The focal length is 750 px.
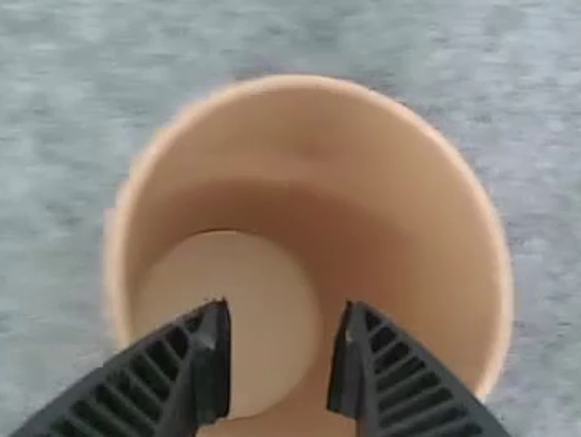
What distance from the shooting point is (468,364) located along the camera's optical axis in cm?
15.0

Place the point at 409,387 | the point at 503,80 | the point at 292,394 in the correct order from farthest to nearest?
the point at 503,80
the point at 292,394
the point at 409,387

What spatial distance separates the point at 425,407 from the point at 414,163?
0.067 metres

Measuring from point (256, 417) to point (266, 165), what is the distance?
0.070 metres

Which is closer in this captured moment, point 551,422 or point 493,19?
point 551,422

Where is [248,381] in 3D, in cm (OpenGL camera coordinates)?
(-1.2, -4.6, -21.2)

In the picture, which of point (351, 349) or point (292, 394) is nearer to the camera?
point (351, 349)

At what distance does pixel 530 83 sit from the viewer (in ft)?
0.883

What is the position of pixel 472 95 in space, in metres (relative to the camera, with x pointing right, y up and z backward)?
(0.063, 0.043, -0.261)

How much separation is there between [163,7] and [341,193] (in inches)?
3.71

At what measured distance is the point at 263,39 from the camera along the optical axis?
9.58 inches

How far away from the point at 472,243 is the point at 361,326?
0.041 meters

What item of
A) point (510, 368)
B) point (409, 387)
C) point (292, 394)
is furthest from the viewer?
point (510, 368)

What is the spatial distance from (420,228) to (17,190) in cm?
11.3

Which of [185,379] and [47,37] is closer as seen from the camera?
[185,379]

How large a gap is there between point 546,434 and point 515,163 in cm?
8.9

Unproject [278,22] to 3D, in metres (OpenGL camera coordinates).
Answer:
(-0.004, 0.065, -0.247)

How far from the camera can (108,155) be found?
8.61 inches

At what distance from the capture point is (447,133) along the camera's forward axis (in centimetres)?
25.4

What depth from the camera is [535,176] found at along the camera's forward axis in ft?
0.850

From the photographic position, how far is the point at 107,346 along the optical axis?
205mm

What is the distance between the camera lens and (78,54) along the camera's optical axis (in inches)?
8.82

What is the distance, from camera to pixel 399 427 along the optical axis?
0.331 feet
